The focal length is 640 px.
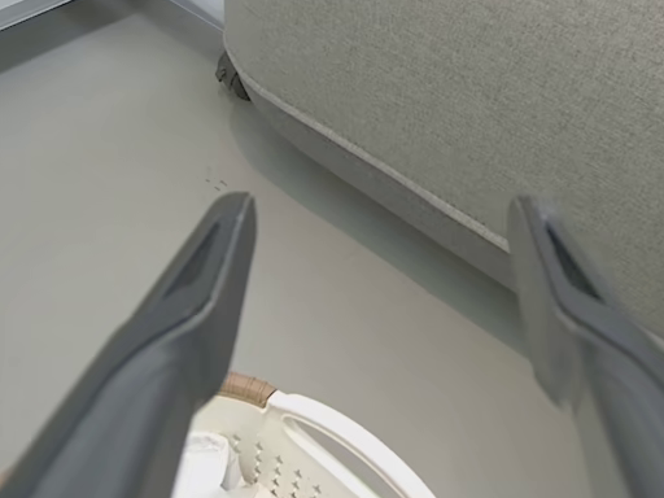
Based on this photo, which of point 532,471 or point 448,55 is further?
point 532,471

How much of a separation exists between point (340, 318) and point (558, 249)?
429 millimetres

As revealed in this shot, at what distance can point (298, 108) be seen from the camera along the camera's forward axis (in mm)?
486

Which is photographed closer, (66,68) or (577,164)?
(577,164)

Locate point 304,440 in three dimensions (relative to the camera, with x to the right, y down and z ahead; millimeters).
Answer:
(-13, 94, 327)

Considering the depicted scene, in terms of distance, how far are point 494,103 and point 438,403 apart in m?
0.236

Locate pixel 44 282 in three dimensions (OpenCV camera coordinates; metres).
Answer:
(-0.223, 0.025, 0.509)

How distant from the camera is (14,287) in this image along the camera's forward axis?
1.653ft

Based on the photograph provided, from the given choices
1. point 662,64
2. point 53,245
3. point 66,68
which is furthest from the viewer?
point 66,68

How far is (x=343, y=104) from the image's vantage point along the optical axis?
45.0 centimetres

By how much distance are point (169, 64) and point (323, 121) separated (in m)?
0.278

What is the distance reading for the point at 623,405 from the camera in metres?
0.073

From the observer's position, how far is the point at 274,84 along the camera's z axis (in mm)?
486

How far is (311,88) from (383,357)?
0.214 metres

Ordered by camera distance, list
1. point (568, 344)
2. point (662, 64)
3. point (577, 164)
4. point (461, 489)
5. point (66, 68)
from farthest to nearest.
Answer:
point (66, 68) > point (461, 489) > point (577, 164) > point (662, 64) > point (568, 344)

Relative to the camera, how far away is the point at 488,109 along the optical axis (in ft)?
1.212

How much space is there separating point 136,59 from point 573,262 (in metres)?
0.663

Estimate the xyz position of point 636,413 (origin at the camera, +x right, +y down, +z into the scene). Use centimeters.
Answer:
(3.4, 1.8, 7.1)

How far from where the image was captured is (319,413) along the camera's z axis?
1.017 ft

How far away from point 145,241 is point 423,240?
0.240 m

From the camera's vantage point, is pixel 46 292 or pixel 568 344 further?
pixel 46 292

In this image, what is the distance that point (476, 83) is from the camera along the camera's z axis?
36.4cm

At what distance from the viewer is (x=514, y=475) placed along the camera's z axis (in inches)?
18.14
